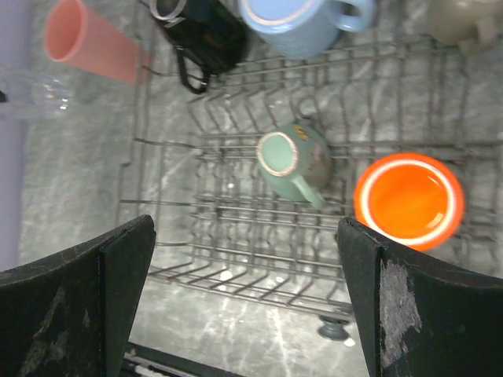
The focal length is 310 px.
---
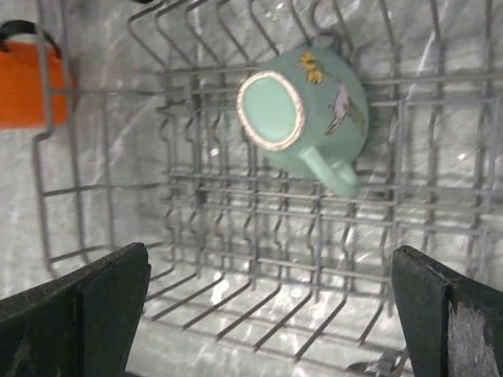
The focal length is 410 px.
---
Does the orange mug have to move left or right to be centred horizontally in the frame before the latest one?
left
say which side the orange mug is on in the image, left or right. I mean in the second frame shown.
left
